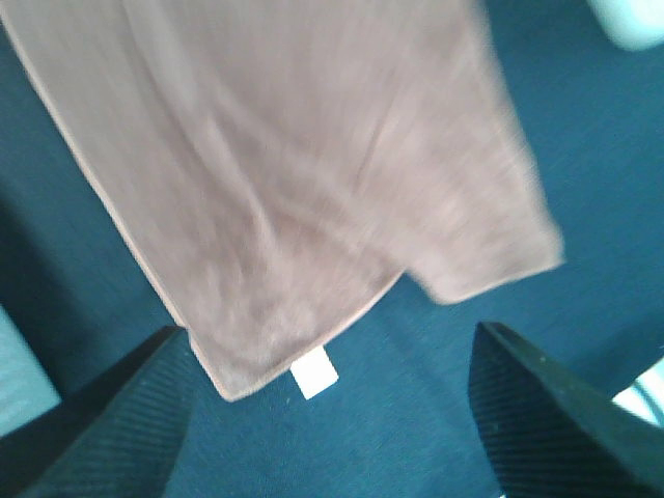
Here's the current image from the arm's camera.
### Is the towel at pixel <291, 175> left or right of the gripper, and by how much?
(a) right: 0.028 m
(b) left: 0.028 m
b

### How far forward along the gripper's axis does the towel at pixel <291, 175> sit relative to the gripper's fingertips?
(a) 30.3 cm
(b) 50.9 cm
a

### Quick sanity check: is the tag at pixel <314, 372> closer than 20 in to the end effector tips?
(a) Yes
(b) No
a

